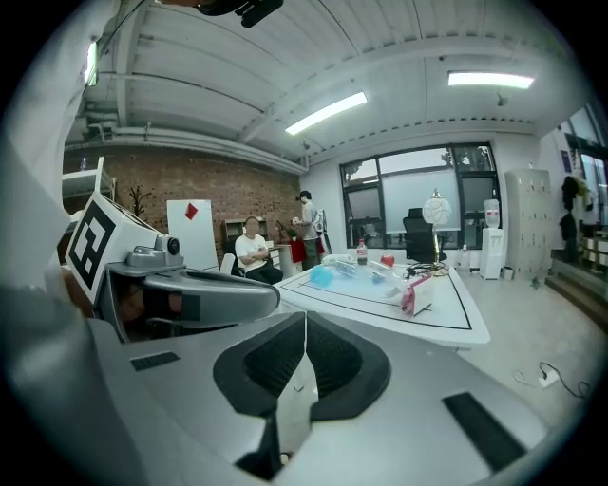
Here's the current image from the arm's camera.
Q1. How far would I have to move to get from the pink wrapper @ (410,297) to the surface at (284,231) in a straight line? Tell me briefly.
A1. About 3.16 metres apart.

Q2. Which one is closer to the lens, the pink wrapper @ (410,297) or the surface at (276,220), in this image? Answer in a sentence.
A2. It's the pink wrapper @ (410,297).

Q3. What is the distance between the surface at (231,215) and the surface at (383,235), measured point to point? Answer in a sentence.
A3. My estimate is 3.19 metres.

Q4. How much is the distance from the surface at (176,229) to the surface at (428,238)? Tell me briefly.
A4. About 3.45 metres apart.

